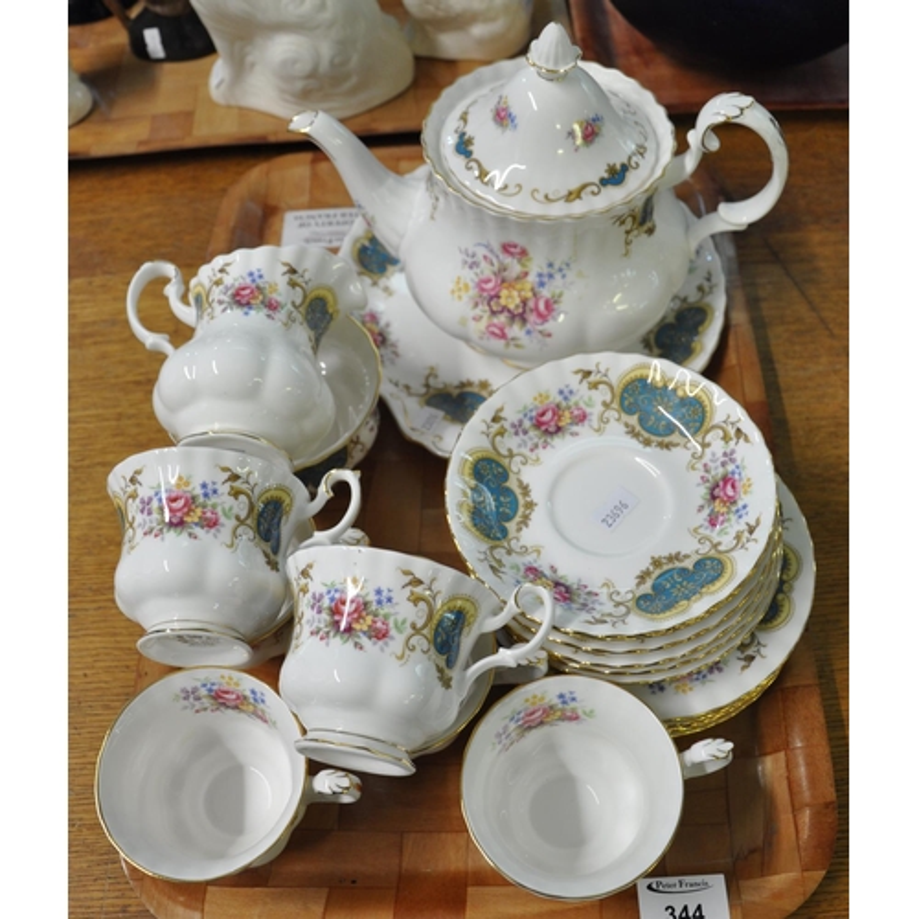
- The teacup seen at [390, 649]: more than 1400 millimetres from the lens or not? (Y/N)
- N
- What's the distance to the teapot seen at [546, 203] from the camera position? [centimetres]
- 69.7 centimetres
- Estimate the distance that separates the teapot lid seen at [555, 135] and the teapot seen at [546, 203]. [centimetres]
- 3.0 centimetres
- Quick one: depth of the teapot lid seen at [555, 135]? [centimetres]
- 69.7 centimetres
